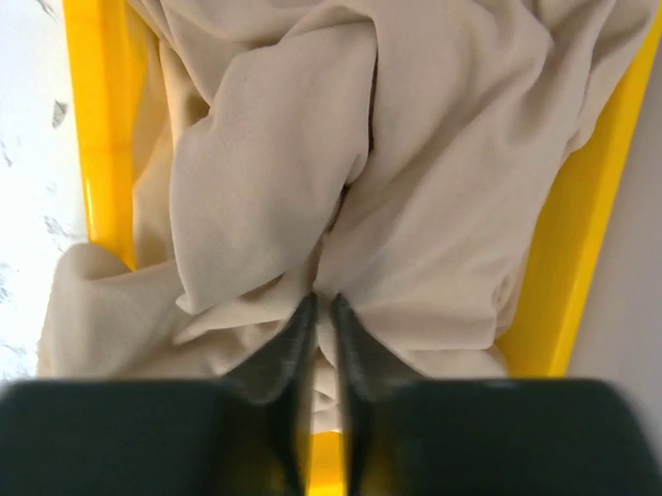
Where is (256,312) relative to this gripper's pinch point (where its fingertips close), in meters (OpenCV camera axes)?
(-0.026, 0.003, 0.003)

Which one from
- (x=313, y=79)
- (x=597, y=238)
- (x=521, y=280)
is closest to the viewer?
(x=313, y=79)

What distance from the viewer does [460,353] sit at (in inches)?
6.88

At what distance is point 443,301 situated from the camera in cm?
16.1

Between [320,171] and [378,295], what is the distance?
0.168 feet

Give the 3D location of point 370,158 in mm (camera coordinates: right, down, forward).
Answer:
(14, -31, 140)

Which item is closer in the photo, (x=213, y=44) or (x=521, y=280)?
(x=213, y=44)

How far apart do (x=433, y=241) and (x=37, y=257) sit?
20.3 cm

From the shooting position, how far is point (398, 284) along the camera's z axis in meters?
0.149

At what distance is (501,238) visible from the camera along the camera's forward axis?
0.512 feet

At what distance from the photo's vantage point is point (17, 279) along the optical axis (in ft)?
0.696

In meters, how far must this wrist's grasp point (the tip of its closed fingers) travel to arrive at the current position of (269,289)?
0.021

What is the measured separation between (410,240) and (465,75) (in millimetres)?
59

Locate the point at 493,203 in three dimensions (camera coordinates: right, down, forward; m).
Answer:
(0.060, -0.017, 0.148)

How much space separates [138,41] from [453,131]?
0.410ft

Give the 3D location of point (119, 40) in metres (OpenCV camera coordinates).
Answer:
(-0.076, -0.076, 0.146)

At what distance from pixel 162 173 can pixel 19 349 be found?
14.9 centimetres

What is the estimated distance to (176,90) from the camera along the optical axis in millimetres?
160

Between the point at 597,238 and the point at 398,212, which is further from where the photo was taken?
the point at 597,238

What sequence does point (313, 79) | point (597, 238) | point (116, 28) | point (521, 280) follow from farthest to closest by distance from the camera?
point (521, 280) > point (597, 238) > point (116, 28) > point (313, 79)

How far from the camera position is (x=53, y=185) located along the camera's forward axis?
0.203 m

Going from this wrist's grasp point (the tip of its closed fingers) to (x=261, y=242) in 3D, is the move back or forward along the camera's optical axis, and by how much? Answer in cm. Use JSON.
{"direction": "back", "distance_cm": 2.1}

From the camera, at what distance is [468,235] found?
15.0cm

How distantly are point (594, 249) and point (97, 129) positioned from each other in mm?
235

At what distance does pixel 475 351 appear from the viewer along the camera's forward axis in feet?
0.584

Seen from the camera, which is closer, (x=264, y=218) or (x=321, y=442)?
(x=264, y=218)

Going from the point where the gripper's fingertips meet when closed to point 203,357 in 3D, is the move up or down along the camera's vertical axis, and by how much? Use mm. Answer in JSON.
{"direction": "down", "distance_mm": 23}
